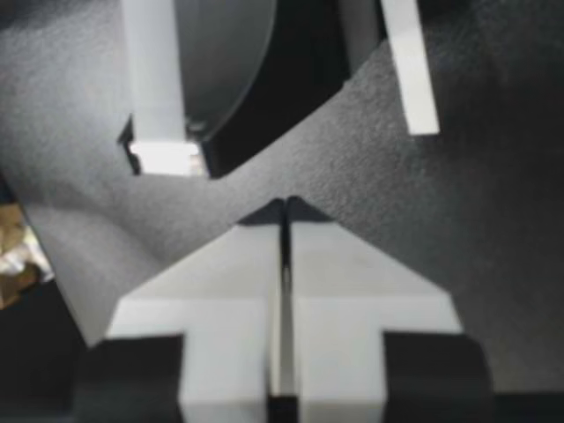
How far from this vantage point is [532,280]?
0.15 metres

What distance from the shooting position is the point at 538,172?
0.14 meters

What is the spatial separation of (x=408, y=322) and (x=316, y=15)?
0.274 ft

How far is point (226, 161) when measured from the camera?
0.389ft

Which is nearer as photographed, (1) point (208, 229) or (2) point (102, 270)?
(1) point (208, 229)

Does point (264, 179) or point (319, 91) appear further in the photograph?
point (264, 179)

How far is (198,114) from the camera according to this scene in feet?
0.39

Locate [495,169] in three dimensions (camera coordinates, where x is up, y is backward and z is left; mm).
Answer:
(13, -146, -56)

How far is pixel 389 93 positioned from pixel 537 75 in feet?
0.13

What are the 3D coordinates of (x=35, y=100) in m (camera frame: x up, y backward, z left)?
(0.064, -0.297, 0.129)

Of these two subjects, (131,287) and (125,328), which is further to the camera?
(131,287)

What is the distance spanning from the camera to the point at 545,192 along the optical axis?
0.14m

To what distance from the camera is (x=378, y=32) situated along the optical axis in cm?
14.5

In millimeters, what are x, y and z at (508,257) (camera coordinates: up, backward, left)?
(-11, -155, -64)

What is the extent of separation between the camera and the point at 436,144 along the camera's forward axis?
0.15 m

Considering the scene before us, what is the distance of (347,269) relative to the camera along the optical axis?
7.6 cm

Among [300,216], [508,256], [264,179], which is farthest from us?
[264,179]

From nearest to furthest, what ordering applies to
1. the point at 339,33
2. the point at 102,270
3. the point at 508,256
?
1. the point at 339,33
2. the point at 508,256
3. the point at 102,270

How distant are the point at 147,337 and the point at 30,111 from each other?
284 millimetres

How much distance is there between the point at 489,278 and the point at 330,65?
0.08 meters

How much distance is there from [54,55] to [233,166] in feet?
0.62

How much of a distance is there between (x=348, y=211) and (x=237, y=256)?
107 mm

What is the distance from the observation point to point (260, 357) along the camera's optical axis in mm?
60
